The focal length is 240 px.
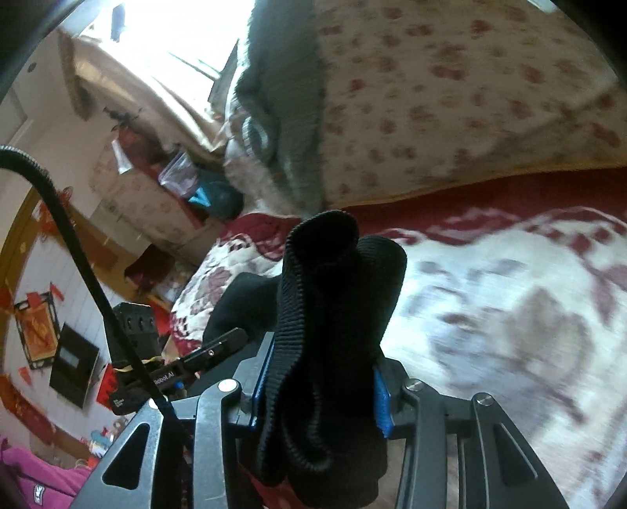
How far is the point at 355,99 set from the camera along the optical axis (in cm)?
34.3

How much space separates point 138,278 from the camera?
1267mm

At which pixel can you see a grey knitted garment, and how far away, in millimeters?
(282, 109), 439 millimeters

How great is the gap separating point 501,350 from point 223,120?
3.954 ft

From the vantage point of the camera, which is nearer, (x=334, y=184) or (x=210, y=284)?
(x=334, y=184)

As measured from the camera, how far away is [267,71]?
38.4 cm

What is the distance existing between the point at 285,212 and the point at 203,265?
0.396 metres

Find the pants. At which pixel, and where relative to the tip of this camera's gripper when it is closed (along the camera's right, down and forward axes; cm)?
[334,282], offset (0.7, -3.4, -2.8)

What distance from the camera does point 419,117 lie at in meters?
0.276

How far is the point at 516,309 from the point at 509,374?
5.0 cm

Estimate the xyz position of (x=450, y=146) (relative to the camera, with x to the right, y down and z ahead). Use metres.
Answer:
(0.189, -0.181, 0.262)

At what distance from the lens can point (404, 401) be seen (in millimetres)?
73

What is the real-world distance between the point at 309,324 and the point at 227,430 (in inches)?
1.95

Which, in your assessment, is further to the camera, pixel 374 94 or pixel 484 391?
pixel 374 94

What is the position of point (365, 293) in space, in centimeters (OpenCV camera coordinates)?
(2.1, 0.7, 10.1)

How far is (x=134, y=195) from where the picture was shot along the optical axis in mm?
1272

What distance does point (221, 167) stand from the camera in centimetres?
102.5

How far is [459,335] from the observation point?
160 millimetres

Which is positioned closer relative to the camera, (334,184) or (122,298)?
(334,184)
